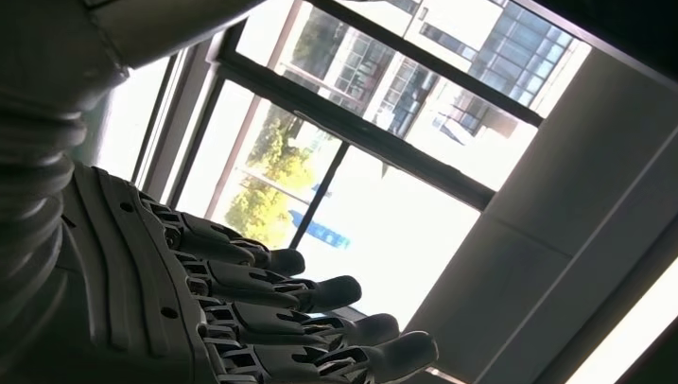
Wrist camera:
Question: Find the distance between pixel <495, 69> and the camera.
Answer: It's about 9.1 ft away.

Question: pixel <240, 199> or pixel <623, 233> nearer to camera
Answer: Pixel <623, 233> is closer.

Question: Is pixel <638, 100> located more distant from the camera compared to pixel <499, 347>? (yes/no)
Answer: no

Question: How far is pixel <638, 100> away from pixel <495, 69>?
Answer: Best guess: 2.9 ft.

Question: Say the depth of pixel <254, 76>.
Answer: It's about 9.5 ft away.

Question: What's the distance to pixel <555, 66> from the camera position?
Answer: Roughly 8.9 ft from the viewpoint.

